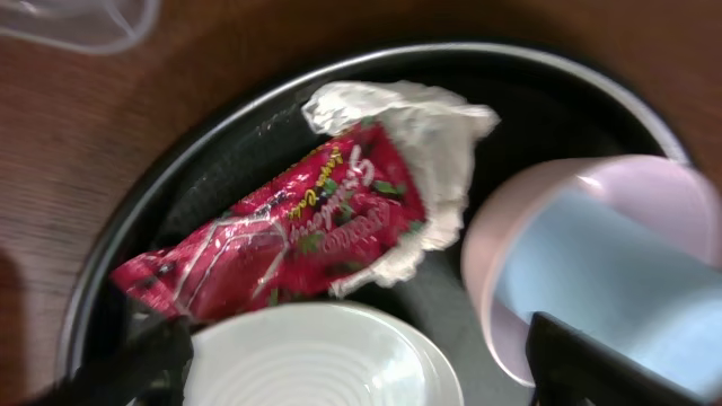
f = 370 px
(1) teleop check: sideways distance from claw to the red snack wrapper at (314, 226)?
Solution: Left 20 mm
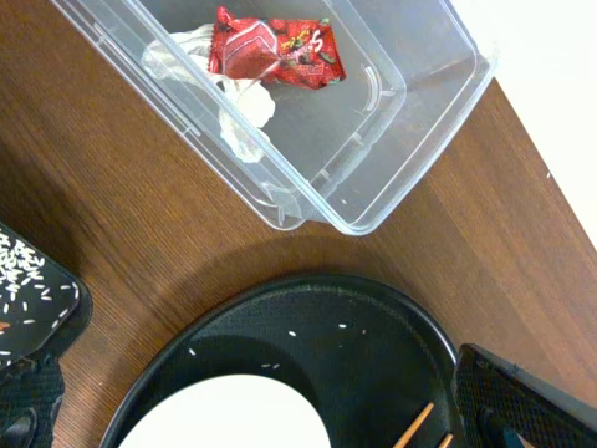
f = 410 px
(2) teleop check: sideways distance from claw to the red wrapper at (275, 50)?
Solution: Right 10 mm
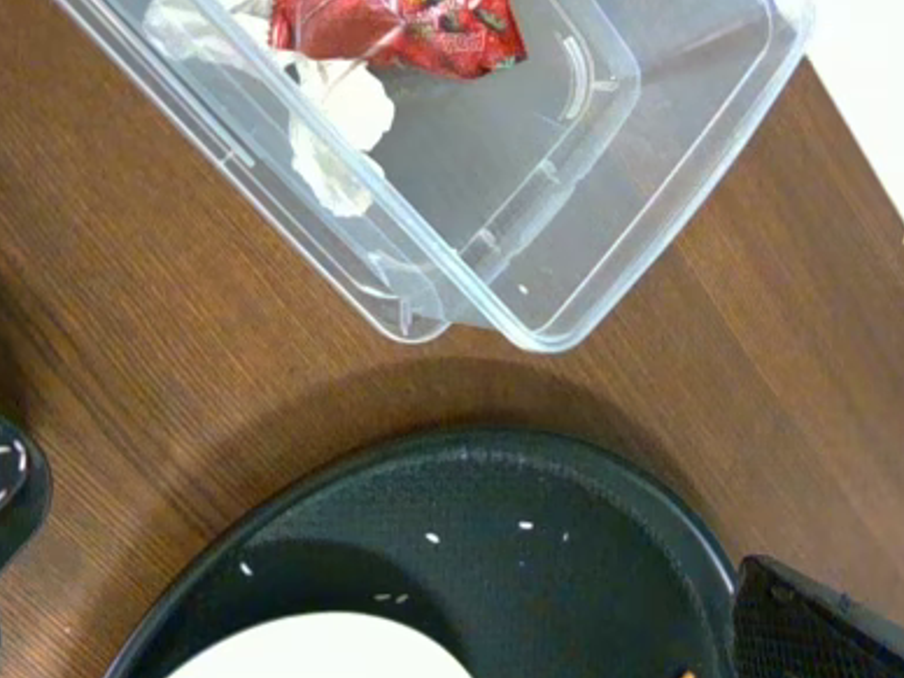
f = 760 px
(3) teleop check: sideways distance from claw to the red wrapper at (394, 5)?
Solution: Right 10 mm
